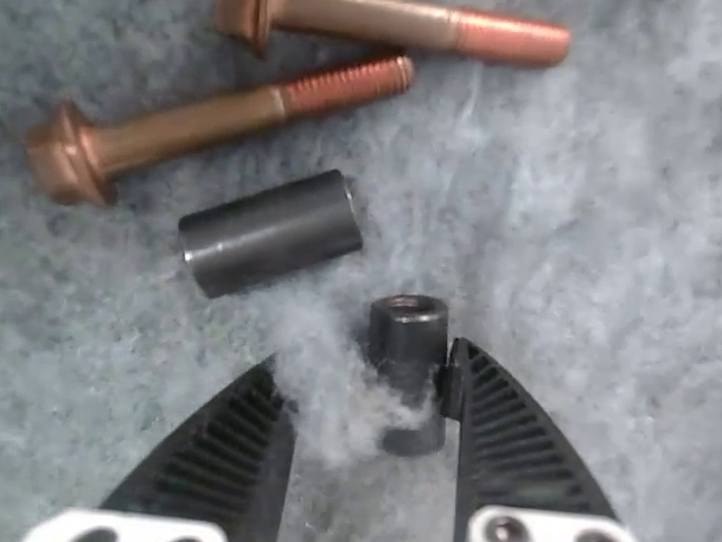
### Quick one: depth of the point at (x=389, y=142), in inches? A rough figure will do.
The camera is 5 inches from the point at (x=389, y=142).

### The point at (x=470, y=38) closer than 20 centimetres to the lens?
yes

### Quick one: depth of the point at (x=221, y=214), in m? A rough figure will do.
0.11 metres.

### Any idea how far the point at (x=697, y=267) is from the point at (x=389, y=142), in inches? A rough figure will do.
Around 4 inches.

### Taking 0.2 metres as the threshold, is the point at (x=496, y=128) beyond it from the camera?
no

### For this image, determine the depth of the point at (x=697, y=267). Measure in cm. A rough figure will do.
I'd estimate 15 centimetres.

